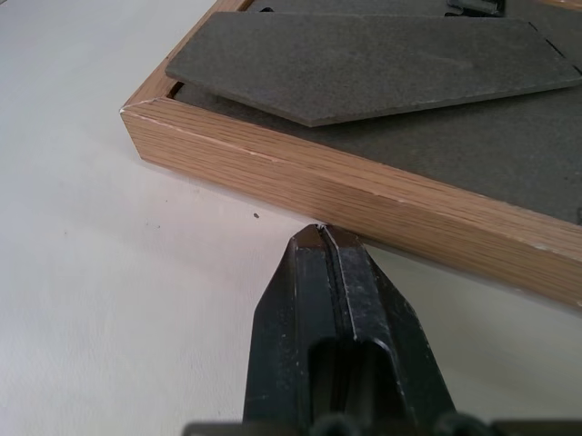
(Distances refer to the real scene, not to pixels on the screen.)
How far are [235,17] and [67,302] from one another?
0.096 metres

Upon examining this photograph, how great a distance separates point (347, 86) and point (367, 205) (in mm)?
33

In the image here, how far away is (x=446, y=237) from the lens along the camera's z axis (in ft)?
0.285

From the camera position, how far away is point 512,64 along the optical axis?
0.349 ft

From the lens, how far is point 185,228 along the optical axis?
4.09 inches

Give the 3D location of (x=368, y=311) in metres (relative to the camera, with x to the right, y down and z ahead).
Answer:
(0.013, 0.016, 0.062)

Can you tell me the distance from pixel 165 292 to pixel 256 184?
0.039m

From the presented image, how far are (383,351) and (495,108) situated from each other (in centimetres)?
8.3

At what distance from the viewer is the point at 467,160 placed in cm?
9.3

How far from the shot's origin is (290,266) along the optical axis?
0.231ft

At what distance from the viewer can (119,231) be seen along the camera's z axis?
4.12 inches

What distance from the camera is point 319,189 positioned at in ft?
0.298

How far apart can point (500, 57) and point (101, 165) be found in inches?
5.04

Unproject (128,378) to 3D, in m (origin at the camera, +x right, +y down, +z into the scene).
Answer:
(-0.040, 0.039, 0.087)

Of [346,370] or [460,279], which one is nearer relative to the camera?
[346,370]

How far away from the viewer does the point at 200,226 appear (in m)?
0.104

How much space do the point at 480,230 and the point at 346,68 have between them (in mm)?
55

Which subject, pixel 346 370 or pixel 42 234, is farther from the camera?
pixel 42 234

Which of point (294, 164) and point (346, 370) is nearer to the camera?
point (346, 370)

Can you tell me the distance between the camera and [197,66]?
9.7 centimetres

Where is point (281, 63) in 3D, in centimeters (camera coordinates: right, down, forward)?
(-0.3, -4.3, 9.9)
